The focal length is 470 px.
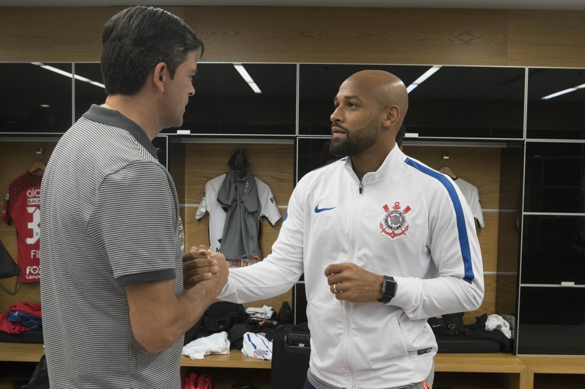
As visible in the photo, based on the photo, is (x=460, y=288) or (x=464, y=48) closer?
(x=460, y=288)

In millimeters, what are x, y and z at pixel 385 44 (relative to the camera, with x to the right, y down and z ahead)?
(734, -1179, 3709)

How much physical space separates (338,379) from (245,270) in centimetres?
44

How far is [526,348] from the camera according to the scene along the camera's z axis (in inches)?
131

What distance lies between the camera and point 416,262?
54.4 inches

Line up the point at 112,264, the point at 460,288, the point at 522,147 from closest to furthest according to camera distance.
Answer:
the point at 112,264 < the point at 460,288 < the point at 522,147

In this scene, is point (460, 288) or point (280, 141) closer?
point (460, 288)

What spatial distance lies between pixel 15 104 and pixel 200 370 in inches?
95.9

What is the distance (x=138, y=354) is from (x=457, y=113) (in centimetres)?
299

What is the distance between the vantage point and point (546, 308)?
3340mm

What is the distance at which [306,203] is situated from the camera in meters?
1.54

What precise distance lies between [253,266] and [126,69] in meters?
0.83

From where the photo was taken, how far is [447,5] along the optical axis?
3611 mm

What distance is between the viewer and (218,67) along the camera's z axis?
3.42 metres

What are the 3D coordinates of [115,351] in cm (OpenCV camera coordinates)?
(-33, 29, 88)

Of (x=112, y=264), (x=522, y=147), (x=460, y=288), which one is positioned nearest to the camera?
(x=112, y=264)

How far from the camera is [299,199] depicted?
1.58 metres

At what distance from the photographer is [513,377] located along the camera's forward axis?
3.29m

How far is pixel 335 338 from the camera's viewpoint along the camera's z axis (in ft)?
4.50

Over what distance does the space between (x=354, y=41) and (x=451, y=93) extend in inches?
35.0

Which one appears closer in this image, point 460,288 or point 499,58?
point 460,288

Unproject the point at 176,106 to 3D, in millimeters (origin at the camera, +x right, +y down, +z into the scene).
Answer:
(-249, -189, 1010)

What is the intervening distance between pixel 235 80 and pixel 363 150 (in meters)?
2.13
